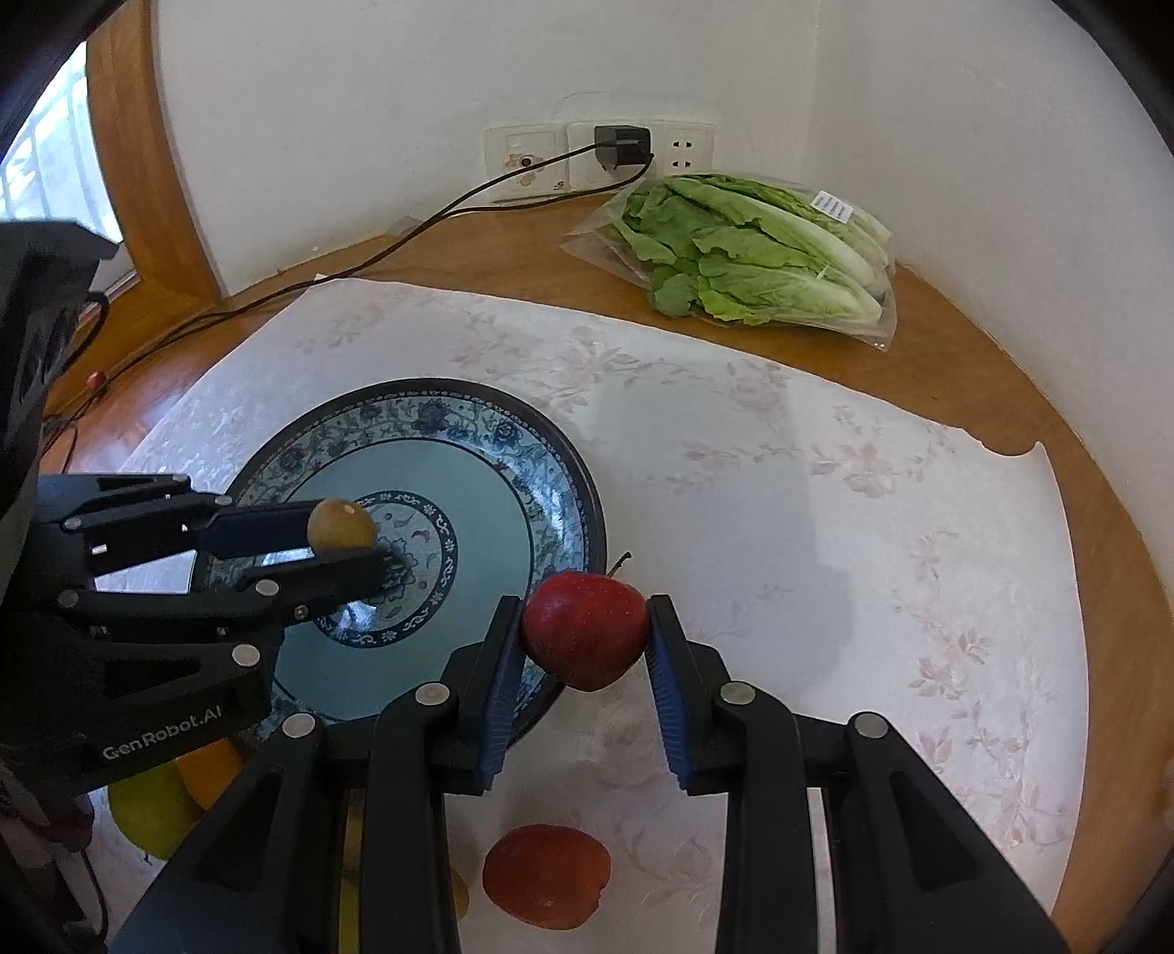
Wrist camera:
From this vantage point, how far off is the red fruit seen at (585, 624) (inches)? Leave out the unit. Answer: 4
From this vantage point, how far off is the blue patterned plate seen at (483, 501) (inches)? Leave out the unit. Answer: 7
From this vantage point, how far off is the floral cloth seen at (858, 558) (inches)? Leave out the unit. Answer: 6
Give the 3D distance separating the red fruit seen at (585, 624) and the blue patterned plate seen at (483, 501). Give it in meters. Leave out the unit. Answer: 0.09
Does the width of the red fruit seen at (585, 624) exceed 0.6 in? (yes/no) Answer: Yes
